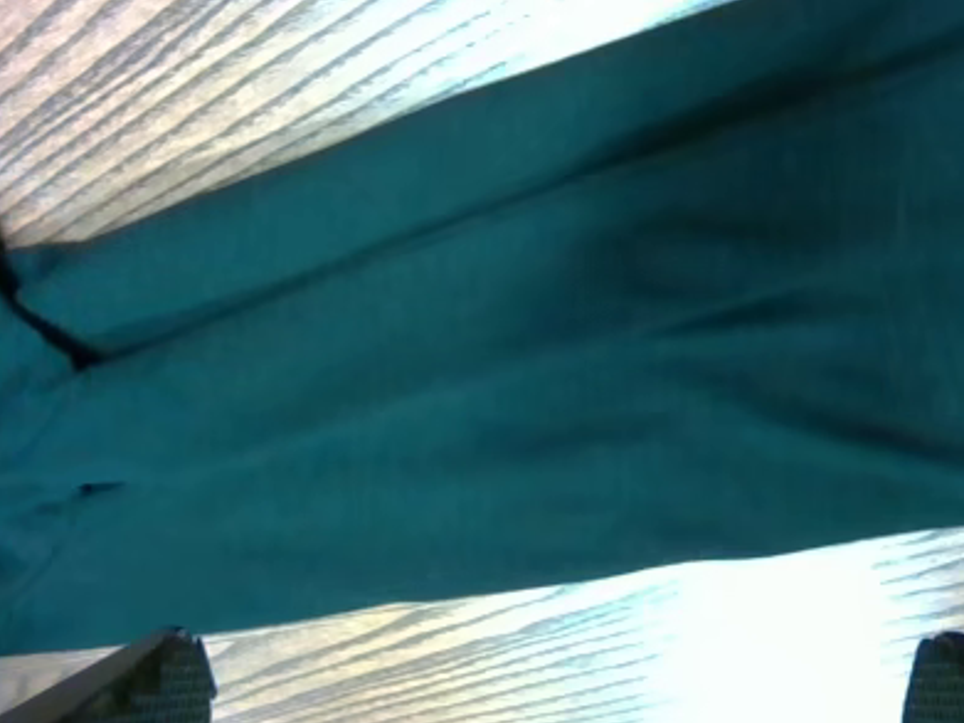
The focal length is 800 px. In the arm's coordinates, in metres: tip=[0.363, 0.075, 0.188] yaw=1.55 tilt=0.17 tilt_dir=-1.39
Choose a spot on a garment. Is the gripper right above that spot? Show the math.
Garment: pixel (689, 307)
Where the gripper would land: (657, 229)
Error right in the picture ≈ 0.013 m
Error up in the picture ≈ -0.026 m
Picture right, in the arm's axes = (cos(yaw), sin(yaw)) = (cos(1.55), sin(1.55)) = (0.021, 1.000)
Picture up, in the arm's axes = (-sin(yaw), cos(yaw)) = (-1.000, 0.021)
Move = error right * picture right + error up * picture up = 0.013 * (0.021, 1.000) + (-0.026) * (-1.000, 0.021) = (0.026, 0.012) m
Target = tip + move = (0.363, 0.075) + (0.026, 0.012) = (0.389, 0.087) m
Length of the move = sqrt(0.026^2 + 0.012^2) = 0.029 m
Lined up (within 0.02 m)? 0.029 >= 0.02, so no
